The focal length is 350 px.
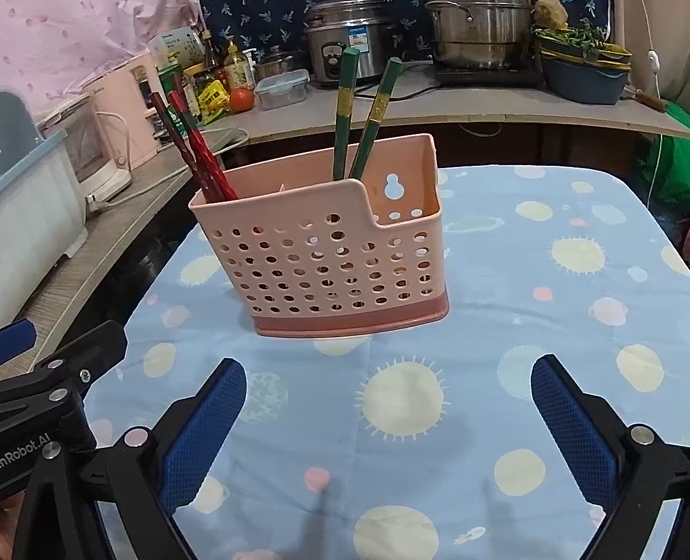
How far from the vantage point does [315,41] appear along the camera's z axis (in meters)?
0.81

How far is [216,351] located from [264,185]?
16.8cm

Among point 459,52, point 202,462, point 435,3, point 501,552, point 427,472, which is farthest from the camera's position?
point 459,52

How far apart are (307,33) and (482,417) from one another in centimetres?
101.2

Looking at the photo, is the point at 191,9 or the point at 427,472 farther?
the point at 191,9

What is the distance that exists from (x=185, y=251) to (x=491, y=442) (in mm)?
466

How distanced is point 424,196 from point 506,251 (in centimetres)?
12.4

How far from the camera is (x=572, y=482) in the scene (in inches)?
6.70

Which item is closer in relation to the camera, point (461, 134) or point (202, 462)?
point (202, 462)

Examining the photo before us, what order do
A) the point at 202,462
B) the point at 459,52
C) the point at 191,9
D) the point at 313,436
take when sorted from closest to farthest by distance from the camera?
the point at 202,462, the point at 313,436, the point at 459,52, the point at 191,9

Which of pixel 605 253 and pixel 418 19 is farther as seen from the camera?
pixel 418 19

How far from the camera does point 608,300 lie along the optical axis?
262 mm

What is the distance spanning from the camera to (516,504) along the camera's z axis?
174 millimetres

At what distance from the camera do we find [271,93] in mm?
821

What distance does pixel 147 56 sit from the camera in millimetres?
578

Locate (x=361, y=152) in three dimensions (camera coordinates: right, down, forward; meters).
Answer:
(0.009, -0.078, 0.207)

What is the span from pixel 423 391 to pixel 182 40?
133.7 centimetres

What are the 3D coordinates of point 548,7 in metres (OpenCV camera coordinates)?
(0.517, -0.729, 0.610)

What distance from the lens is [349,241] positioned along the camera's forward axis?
0.815 ft

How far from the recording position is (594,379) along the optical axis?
0.708 ft

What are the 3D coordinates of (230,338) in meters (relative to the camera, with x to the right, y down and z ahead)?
(-0.117, 0.059, 0.342)

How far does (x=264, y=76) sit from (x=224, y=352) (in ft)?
3.35

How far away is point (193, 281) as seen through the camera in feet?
1.41
